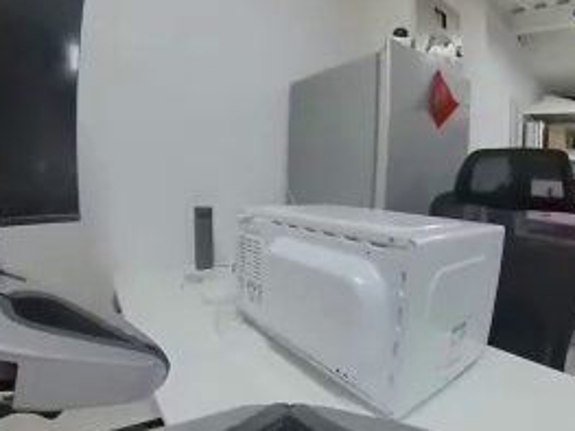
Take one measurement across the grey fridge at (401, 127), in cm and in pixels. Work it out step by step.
Physical span ≈ 69.0 cm
Opposite edges: (289, 127), (466, 127)
Span in the image = 466 - 289 = 177 px
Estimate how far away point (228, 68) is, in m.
1.182
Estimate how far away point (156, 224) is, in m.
1.119
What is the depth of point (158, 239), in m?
1.130
